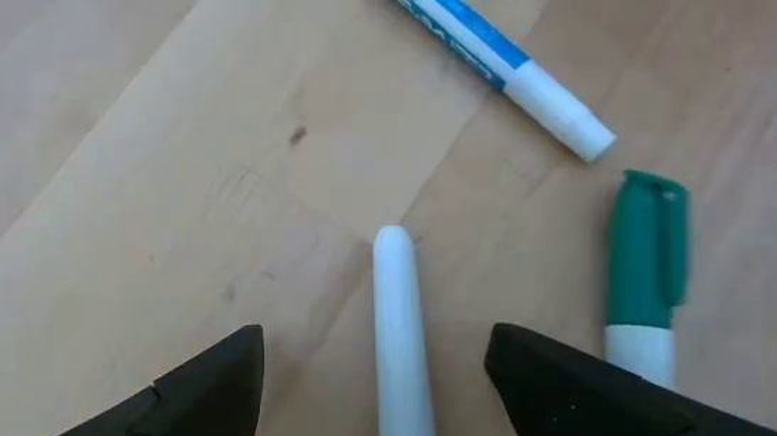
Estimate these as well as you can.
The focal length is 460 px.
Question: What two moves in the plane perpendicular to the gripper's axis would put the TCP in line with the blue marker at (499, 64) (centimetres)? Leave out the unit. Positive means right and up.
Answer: (2.4, 6.1)

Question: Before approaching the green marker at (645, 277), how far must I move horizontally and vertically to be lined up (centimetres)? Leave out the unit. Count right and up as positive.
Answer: (4.7, 2.4)

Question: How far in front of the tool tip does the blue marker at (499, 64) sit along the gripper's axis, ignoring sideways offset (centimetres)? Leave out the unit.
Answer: 0.5

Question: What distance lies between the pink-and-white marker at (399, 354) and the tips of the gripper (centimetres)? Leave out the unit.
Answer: 2.3

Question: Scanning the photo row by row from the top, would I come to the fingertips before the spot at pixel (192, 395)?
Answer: yes

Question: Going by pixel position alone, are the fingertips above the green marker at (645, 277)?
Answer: no

